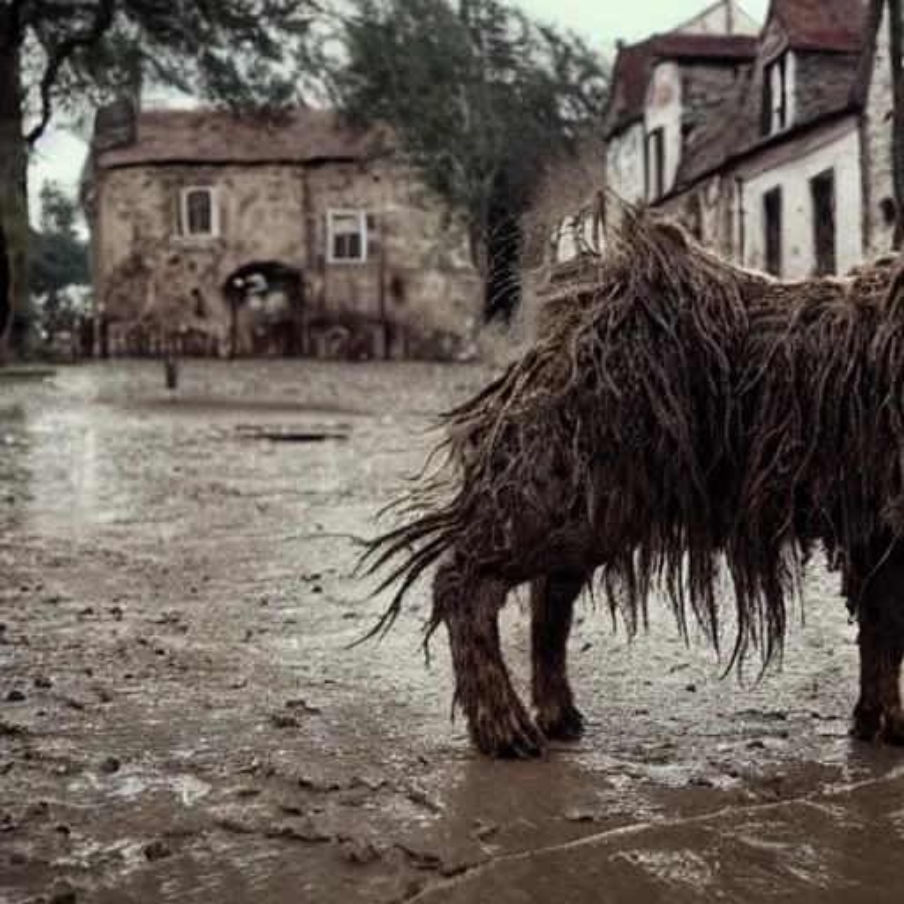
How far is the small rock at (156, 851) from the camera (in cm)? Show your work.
Endpoints: (143, 854), (168, 846)
Real span ~ 5.1 cm
Span in the image = sqrt((168 - 143)**2 + (854 - 846)**2) = 26 px
Focal length ~ 1380 px
Depth = focal length * real span / span in the image = 1380 * 5.1 / 26 = 270.7 cm
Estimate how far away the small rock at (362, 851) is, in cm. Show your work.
Endpoints: (343, 851), (381, 851)
Real span ~ 7.3 cm
Span in the image = 381 - 343 = 38 px
Depth = focal length * real span / span in the image = 1380 * 7.3 / 38 = 265.1 cm
